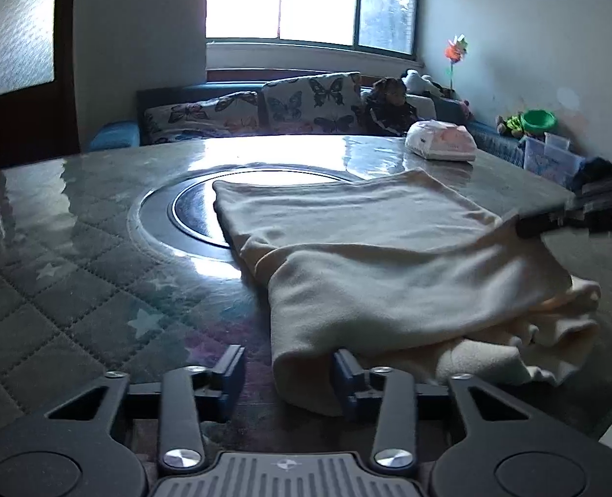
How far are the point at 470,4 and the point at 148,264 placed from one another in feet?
10.495

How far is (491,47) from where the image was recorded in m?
2.216

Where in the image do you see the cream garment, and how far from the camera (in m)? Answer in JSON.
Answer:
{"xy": [384, 259], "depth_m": 0.238}

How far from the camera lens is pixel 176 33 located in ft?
5.552

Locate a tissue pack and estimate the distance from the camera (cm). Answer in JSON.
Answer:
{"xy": [440, 144], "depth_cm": 61.4}

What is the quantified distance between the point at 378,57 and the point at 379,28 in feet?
1.115

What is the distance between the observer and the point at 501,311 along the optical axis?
0.189m

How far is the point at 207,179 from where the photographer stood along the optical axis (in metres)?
0.445

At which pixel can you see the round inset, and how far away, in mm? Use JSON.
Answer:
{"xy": [189, 220], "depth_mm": 337}

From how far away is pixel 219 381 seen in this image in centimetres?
10.6

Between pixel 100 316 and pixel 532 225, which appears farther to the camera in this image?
pixel 532 225

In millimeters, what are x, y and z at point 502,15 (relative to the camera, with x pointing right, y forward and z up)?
(1495, 2012, 1766)

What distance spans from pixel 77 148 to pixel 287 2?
196.2 centimetres

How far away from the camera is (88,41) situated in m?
1.484

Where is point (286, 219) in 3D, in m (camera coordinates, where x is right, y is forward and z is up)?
(-0.018, 0.342, 0.027)

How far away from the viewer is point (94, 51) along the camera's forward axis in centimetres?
152.6

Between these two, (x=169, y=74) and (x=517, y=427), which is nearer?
(x=517, y=427)

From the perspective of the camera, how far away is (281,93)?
188.0 centimetres

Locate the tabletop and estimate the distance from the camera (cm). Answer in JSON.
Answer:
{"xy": [57, 264], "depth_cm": 24.6}

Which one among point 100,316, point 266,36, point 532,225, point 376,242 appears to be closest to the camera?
point 100,316

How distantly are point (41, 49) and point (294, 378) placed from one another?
2.522 m
